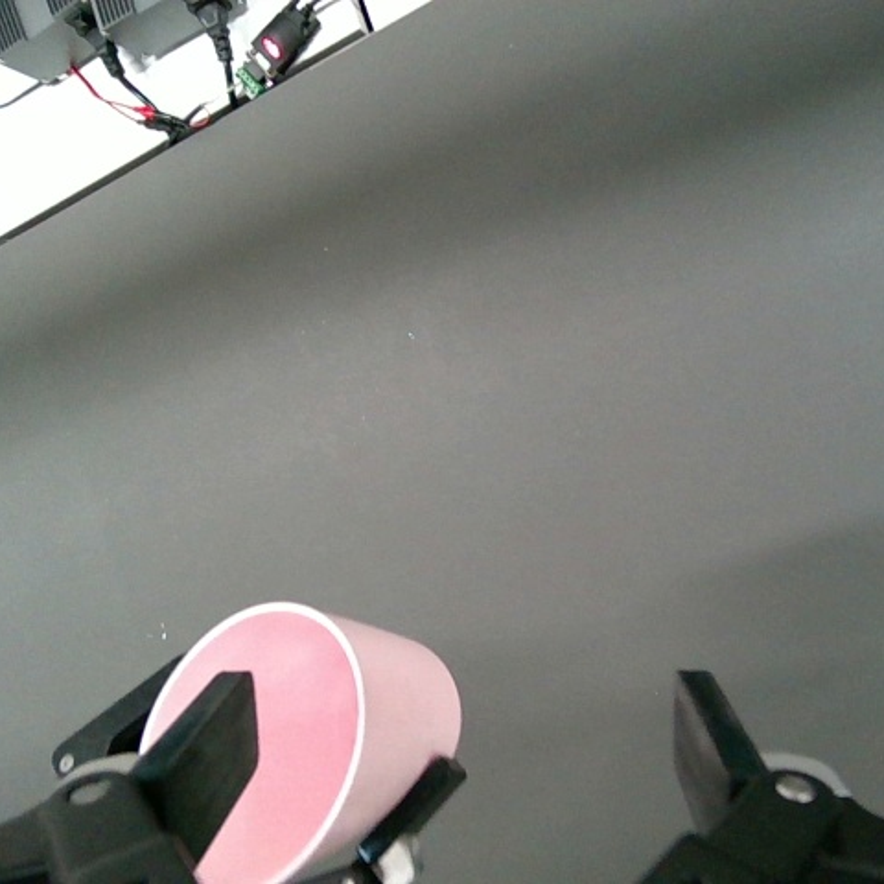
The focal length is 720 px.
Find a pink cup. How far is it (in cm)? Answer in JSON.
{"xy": [389, 709], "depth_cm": 22.6}
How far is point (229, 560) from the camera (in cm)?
65.8
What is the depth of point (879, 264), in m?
0.493
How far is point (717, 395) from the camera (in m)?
0.530
